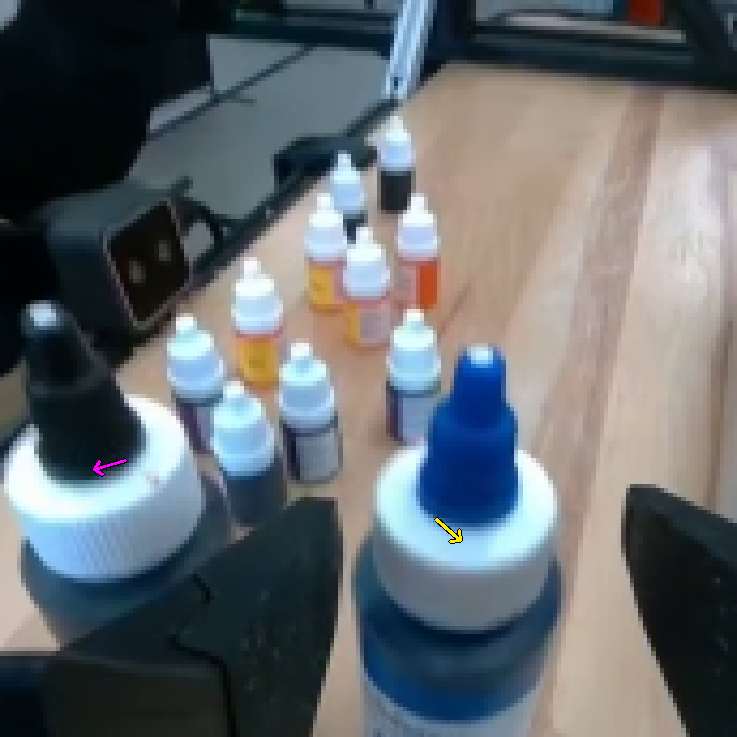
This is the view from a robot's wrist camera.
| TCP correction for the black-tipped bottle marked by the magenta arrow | 6 cm left, 1 cm up |
